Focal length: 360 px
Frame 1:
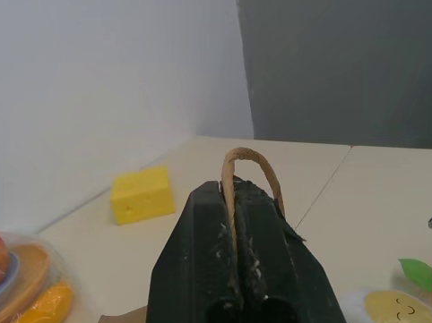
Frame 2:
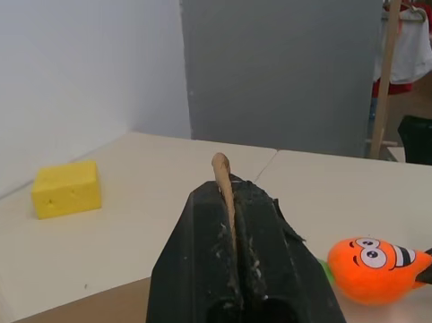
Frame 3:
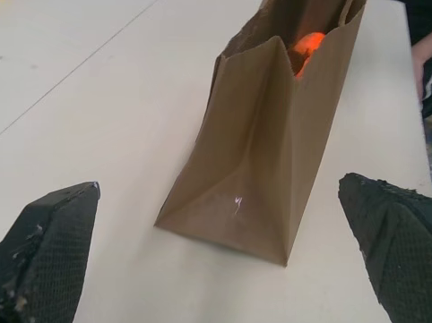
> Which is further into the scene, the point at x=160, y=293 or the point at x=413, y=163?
The point at x=413, y=163.
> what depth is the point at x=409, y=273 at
75 mm.
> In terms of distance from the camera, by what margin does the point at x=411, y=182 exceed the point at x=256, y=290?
104 mm.
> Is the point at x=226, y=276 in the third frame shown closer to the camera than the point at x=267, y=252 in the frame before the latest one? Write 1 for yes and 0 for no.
0
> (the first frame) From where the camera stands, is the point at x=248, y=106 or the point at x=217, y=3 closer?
The point at x=217, y=3.
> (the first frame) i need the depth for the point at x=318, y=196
545 mm.
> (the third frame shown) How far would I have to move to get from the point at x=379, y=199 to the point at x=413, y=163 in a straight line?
312 mm.
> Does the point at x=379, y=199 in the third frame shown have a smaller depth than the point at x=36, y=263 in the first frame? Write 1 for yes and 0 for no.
1
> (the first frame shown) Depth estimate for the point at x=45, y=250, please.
486 mm.
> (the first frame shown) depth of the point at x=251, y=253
63 mm.
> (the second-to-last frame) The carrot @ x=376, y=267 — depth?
306 mm.
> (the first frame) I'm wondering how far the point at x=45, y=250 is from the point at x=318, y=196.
410 mm.
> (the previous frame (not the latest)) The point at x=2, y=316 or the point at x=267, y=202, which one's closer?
The point at x=267, y=202.
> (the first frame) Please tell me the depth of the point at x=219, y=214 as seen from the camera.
73 mm.
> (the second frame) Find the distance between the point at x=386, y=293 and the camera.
305 mm.
